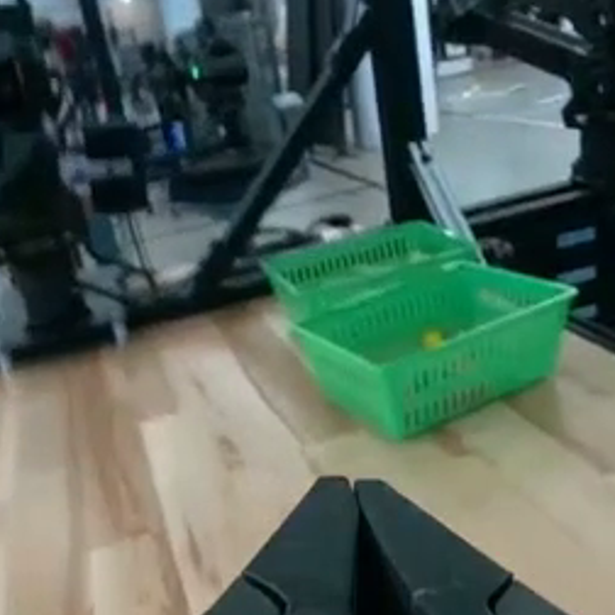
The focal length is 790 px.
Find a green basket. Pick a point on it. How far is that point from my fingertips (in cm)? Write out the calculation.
Where the fingertips would meet: at (359, 531), depth ≈ 11.0 cm
Green basket: at (445, 345), depth ≈ 46.9 cm
Forward = object depth − fingertip depth = 46.9 − 11.0 = 35.9 cm
Right of the fingertips ≈ 8.4 cm
Down from the fingertips ≈ -4.7 cm
Straight-line distance = √(forward² + right² + down²) = √(35.9² + 8.4² + (-4.7)²) = 37.2 cm
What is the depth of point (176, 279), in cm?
77.2
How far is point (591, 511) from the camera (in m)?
0.371
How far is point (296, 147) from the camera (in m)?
0.758
